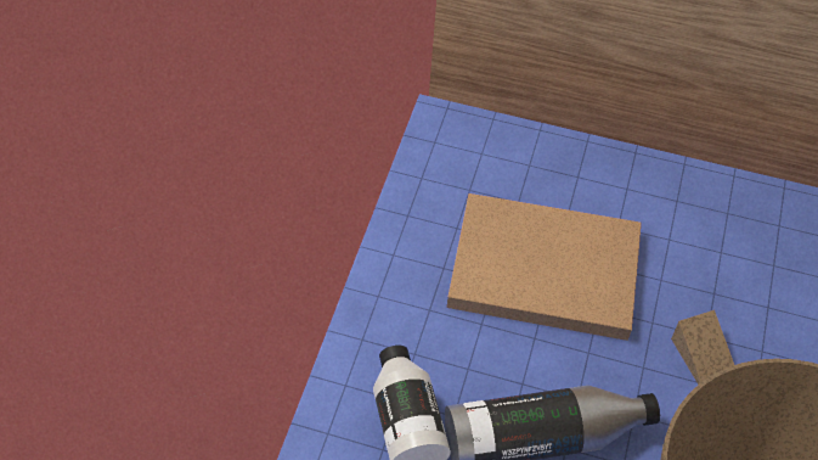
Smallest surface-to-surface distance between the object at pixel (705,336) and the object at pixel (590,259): 4.4 cm
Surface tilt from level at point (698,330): 25 degrees
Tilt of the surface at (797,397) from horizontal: 69 degrees
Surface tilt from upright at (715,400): 18 degrees
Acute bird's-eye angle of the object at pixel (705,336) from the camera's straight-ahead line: 24 degrees
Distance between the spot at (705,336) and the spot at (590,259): 14.5 cm
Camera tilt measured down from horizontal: 53 degrees
